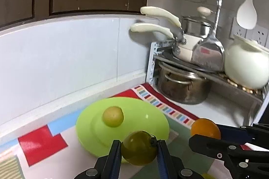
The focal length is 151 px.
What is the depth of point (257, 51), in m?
0.27
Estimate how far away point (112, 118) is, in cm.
33.5
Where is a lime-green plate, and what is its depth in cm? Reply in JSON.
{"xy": [155, 122], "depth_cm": 37.5}
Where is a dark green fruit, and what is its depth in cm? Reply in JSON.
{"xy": [139, 148], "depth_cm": 10.4}
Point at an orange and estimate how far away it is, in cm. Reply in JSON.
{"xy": [205, 128], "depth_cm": 15.2}
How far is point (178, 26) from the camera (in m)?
0.39
